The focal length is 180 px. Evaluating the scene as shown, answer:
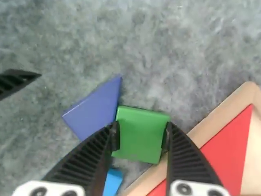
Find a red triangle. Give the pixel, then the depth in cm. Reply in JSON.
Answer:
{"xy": [222, 151], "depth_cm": 12.9}

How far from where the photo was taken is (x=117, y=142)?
0.389 feet

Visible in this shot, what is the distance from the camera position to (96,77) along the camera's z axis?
0.12 m

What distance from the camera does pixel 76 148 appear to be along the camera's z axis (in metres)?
0.10

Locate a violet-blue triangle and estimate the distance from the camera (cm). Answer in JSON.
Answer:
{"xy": [96, 110], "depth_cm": 12.2}

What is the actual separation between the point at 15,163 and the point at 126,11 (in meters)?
0.13

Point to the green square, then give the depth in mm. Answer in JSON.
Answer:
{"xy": [140, 139], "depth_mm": 125}

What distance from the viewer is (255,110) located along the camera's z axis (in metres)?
0.13

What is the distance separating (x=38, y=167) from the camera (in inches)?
5.32

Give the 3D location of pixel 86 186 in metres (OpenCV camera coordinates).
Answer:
(-0.017, 0.037, 0.077)

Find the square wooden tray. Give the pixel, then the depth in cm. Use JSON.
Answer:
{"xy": [228, 110], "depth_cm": 12.4}

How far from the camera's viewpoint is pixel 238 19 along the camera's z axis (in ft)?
0.39

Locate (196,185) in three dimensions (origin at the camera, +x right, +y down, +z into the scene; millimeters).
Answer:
(27, 36, 75)

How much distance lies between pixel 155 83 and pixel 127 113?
29 millimetres

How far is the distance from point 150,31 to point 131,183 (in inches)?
4.33

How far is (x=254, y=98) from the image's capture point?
12.3 cm

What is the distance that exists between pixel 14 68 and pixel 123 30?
74 millimetres

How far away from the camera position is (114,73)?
124 millimetres
